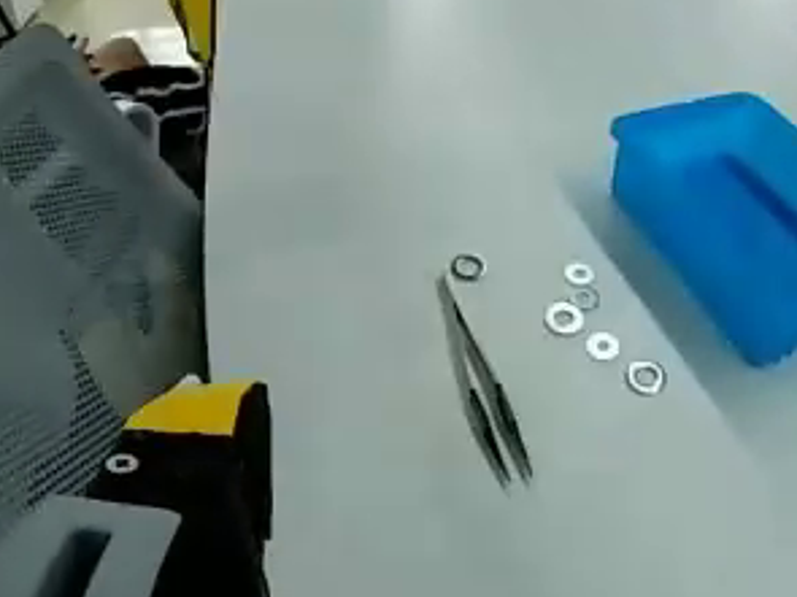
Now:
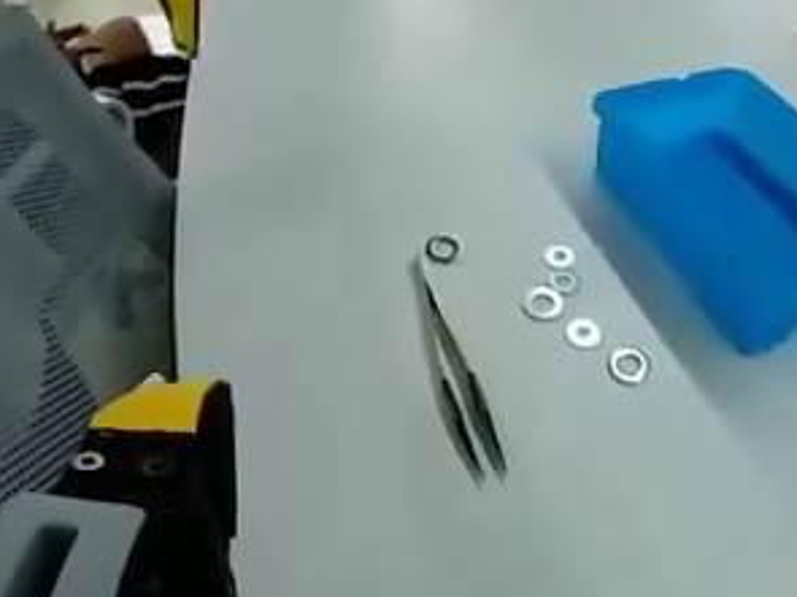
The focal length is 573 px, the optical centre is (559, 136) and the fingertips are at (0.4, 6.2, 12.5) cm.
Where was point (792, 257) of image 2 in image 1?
out of view
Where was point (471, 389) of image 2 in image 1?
[498, 400]
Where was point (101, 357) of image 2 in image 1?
[119, 363]
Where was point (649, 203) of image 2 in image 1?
[664, 223]
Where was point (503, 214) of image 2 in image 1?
[524, 233]
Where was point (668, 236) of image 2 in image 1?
[682, 254]
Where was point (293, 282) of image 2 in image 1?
[320, 294]
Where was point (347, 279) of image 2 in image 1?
[374, 294]
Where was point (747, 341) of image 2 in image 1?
[756, 354]
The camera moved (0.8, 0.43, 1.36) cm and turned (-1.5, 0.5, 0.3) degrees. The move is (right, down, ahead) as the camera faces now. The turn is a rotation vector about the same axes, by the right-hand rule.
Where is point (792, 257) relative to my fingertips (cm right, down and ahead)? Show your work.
Match in image 1: out of view, so can't triangulate
Depth ≈ 30.7 cm
Right of the camera ≈ 13.5 cm
Down from the camera ≈ 7.0 cm
Offset = (right, down, depth) − fingertips = (13.5, 7.0, 30.7) − (0.4, 6.2, 12.5) = (13.1, 0.8, 18.2) cm
If I closed now, would that point be between the fingertips? no
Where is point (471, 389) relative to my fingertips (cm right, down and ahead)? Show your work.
Match in image 1: (498, 400)
Lens distortion: too large to triangulate
Depth ≈ 22.8 cm
Right of the camera ≈ -3.8 cm
Down from the camera ≈ 10.9 cm
Offset = (right, down, depth) − fingertips = (-3.8, 10.9, 22.8) − (0.4, 6.2, 12.5) = (-4.2, 4.7, 10.3) cm
If I closed now, would that point be between the fingertips? no
